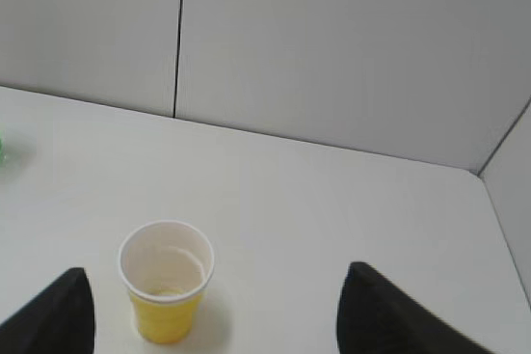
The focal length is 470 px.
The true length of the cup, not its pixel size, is 9.2 cm.
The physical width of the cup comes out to 6.3 cm.
